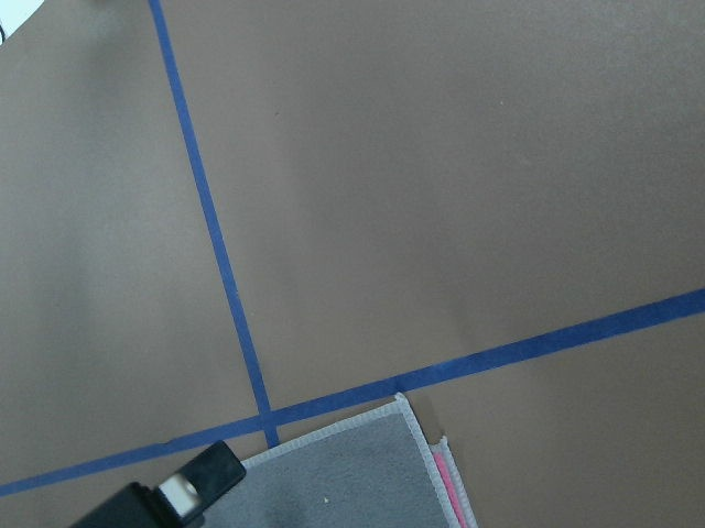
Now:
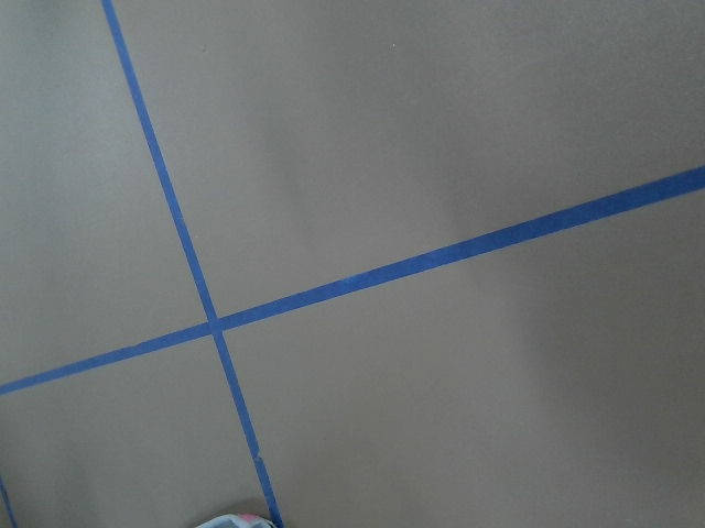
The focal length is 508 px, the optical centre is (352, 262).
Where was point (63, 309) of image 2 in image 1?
[83, 396]
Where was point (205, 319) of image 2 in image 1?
[256, 412]
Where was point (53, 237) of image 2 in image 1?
[82, 313]
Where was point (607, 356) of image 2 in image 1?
out of view
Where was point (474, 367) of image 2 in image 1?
[610, 480]
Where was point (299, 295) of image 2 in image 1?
[376, 384]
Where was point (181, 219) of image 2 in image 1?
[235, 294]
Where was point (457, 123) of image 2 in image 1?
[580, 185]
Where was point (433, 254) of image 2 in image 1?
[552, 336]
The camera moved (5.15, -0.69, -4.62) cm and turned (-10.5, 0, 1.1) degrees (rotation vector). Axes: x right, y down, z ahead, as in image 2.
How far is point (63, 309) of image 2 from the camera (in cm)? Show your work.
Match in image 1: (83, 396)
Lens distortion: small
With the camera's turn undone = (83, 396) rotated by (10.5, 0, -1.1) degrees = (93, 305)
Shift in x = 93 − 63 = 30 px
Pixels from centre = 93 − 352 = -259 px
Depth = (focal length × move right − pixels from centre × move ahead) ÷ shift = (508 × 5.15 − (-259) × (-4.62)) ÷ 30 = (2616.2 − 1196.58) ÷ 30 = 1419.62 ÷ 30 = 47.3 cm
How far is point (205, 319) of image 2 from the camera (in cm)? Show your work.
Match in image 1: (256, 412)
Lens distortion: small
With the camera's turn undone = (256, 412) rotated by (10.5, 0, -1.1) degrees = (261, 317)
Shift in x = 261 − 205 = 56 px
Pixels from centre = 261 − 352 = -91 px
Depth = (focal length × move right − pixels from centre × move ahead) ÷ shift = (508 × 5.15 − (-91) × (-4.62)) ÷ 56 = (2616.2 − 420.42) ÷ 56 = 2195.78 ÷ 56 = 39.2 cm
